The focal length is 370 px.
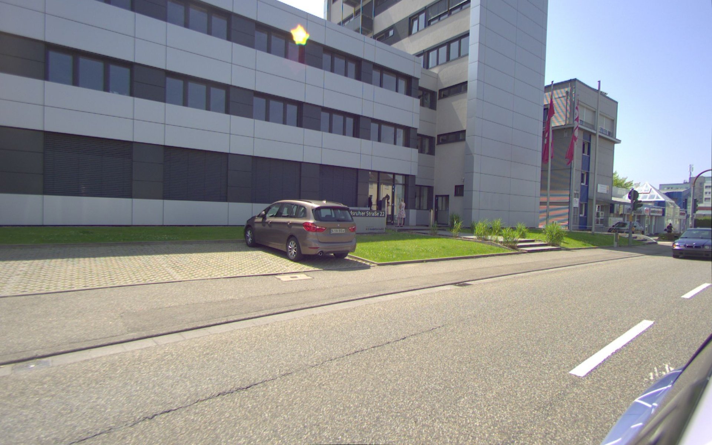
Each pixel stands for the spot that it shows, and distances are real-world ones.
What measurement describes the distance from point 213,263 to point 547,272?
29.6ft

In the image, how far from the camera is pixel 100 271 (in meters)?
7.46

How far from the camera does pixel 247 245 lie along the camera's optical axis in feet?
40.3

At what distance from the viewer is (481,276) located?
9343 millimetres

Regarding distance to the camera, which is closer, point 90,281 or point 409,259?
point 90,281

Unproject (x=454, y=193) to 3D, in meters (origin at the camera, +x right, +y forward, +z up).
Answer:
(7.38, 26.20, 1.72)

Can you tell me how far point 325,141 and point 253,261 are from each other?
40.0ft

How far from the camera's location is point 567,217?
111ft

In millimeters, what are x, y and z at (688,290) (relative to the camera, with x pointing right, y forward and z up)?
(7361, 8045, -1516)

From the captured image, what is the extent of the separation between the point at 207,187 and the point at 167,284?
1112cm

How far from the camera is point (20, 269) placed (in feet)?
24.0

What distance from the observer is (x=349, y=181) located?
2198 cm

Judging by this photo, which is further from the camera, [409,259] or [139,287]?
[409,259]

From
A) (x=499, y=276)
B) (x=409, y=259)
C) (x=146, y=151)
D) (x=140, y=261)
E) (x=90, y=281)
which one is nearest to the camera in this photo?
(x=90, y=281)

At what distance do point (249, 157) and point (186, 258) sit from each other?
9.53 m

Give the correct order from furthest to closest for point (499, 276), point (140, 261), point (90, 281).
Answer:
point (499, 276)
point (140, 261)
point (90, 281)

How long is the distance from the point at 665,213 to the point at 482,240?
50590mm

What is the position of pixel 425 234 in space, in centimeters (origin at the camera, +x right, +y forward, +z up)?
(352, 1742, -76)

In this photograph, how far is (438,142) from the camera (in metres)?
27.3

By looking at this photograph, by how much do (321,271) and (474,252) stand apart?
660 cm

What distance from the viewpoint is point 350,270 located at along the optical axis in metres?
9.10

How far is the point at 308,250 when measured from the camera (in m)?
9.45
